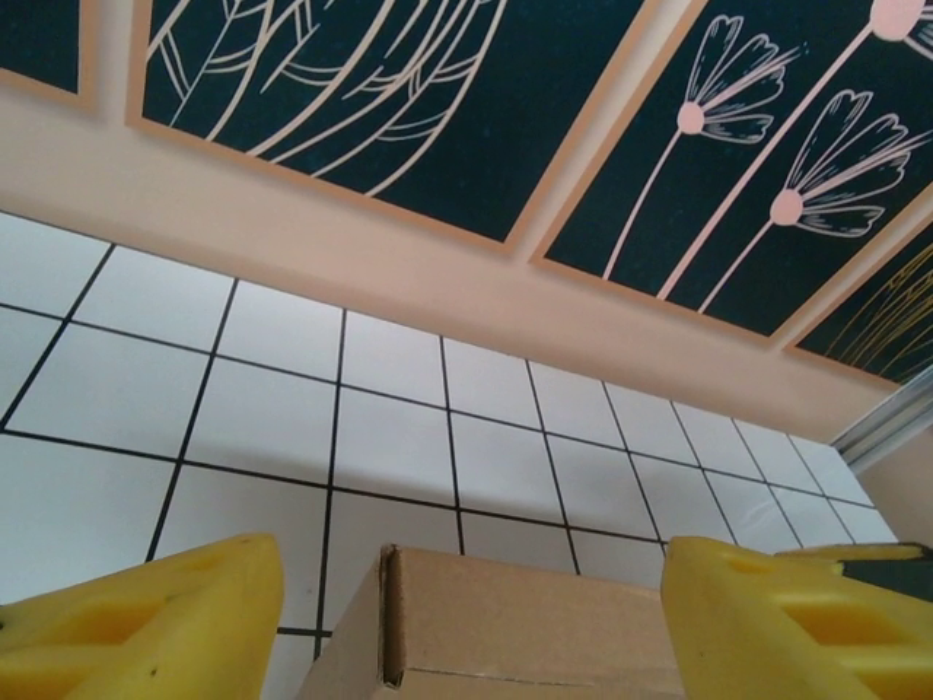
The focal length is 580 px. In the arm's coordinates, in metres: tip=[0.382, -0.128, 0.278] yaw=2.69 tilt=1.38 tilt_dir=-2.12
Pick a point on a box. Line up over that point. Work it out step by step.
Box: pixel (435, 626)
Spot straight below the gripper: below the image
Error right in the image ≈ 0.041 m
Error up in the image ≈ 0.046 m
Image right, in the arm's axes = (cos(yaw), sin(yaw)) = (cos(2.69), sin(2.69)) = (-0.900, 0.436)
Image up, in the arm's axes = (-sin(yaw), cos(yaw)) = (-0.436, -0.900)
Move = error right × image right + error up × image up = 0.041 × (-0.900, 0.436) + 0.046 × (-0.436, -0.900) = (-0.057, -0.024) m
Goal = tip + move = (0.382, -0.128) + (-0.057, -0.024) = (0.325, -0.152) m
Length of the move = √((-0.057)² + (-0.024)²) = 0.062 m
Lined up to begin with (within 0.02 m)? 0.062 ≥ 0.02, so no
